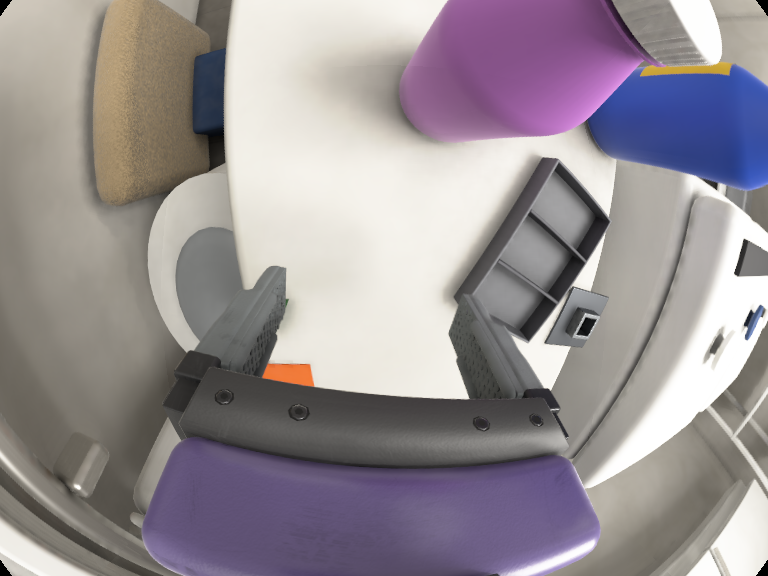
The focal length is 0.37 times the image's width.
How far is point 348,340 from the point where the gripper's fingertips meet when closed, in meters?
0.135

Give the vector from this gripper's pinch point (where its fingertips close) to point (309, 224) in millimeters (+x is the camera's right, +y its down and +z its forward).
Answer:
(-55, -60, 71)

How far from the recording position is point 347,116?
0.189m

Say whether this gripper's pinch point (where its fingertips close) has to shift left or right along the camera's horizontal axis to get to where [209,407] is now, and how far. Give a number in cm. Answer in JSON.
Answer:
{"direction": "left", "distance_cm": 3.2}

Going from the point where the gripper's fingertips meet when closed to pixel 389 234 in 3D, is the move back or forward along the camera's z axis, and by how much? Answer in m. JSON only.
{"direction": "forward", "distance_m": 0.081}

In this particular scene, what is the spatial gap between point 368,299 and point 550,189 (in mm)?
202

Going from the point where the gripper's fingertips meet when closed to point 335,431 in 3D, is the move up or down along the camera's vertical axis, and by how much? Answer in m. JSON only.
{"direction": "down", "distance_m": 0.022}

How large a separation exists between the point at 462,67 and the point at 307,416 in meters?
0.119

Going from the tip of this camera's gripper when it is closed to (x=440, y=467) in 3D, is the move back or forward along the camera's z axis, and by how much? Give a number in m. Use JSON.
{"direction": "back", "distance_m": 0.102}

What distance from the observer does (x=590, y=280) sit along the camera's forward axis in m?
0.275

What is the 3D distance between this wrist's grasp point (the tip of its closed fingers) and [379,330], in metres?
0.126

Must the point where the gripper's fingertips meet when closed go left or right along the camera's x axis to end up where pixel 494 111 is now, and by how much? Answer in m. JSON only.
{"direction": "right", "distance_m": 0.048}

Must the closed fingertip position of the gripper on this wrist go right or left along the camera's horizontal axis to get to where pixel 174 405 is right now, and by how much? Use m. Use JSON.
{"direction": "left", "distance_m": 0.049}

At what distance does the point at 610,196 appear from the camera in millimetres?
232

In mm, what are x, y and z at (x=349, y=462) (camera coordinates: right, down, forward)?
(-7, 34, 48)

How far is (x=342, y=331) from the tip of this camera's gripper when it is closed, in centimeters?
12.8

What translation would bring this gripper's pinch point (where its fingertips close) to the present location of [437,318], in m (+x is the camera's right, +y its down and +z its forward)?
(0.059, 0.022, 0.122)

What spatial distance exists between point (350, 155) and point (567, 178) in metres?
0.194

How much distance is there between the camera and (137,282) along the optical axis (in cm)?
60.9

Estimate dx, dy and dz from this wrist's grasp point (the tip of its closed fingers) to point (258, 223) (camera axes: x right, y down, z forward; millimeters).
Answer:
(-99, -62, 65)
